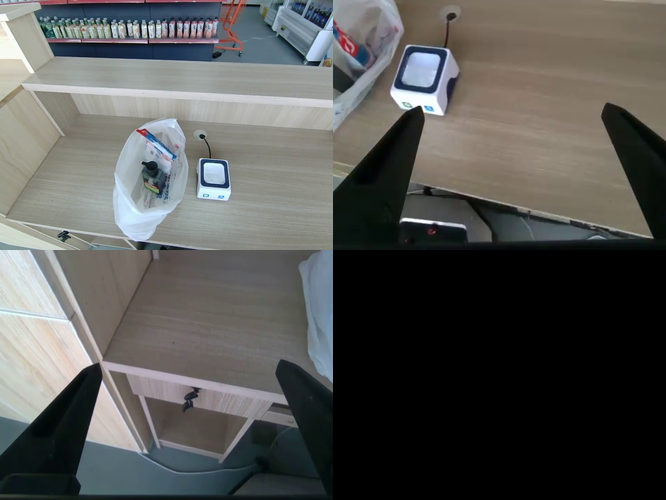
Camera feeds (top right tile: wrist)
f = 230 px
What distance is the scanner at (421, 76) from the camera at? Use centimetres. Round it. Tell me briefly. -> The scanner at (421, 76) appears at a camera distance of 39 centimetres.
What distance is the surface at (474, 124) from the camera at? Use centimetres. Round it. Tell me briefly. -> The surface at (474, 124) appears at a camera distance of 41 centimetres.
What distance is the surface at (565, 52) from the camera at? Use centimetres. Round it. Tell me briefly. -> The surface at (565, 52) appears at a camera distance of 49 centimetres.
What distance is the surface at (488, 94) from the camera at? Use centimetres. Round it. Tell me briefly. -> The surface at (488, 94) appears at a camera distance of 44 centimetres.
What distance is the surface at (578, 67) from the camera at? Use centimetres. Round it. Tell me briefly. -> The surface at (578, 67) appears at a camera distance of 47 centimetres.
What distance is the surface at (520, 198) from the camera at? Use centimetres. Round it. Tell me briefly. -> The surface at (520, 198) appears at a camera distance of 36 centimetres.
